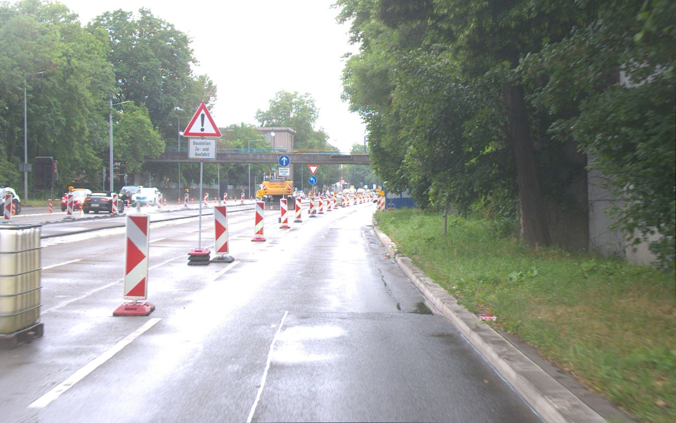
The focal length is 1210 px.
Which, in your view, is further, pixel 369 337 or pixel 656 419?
pixel 369 337

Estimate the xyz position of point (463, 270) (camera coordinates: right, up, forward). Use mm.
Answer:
(2030, -1001, 19107)

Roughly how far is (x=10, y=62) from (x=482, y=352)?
69.1 metres

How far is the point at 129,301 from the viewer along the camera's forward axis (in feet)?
56.2

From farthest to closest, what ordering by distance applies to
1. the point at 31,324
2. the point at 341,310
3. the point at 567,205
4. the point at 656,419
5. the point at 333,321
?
the point at 567,205, the point at 341,310, the point at 333,321, the point at 31,324, the point at 656,419

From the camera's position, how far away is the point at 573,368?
9572 mm

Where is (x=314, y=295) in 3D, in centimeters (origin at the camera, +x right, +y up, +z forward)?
(-32, -132, 1825)

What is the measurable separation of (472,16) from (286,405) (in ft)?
43.0

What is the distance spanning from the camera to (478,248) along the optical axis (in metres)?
25.2

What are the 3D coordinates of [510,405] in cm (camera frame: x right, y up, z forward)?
(128, -144, 886)

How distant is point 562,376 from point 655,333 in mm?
1808

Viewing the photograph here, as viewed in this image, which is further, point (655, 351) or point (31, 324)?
point (31, 324)

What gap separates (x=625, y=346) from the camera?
991cm

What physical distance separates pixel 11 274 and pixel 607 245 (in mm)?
15374

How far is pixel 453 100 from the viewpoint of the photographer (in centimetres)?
2278

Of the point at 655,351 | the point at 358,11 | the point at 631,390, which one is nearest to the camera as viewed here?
the point at 631,390

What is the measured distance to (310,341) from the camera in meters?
12.5

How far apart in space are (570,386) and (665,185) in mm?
3304

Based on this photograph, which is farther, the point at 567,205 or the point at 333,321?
the point at 567,205

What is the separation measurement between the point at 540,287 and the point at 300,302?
3.49m

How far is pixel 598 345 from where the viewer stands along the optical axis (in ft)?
33.0

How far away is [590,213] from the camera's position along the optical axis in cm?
2443

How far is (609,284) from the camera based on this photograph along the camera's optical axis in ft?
48.8
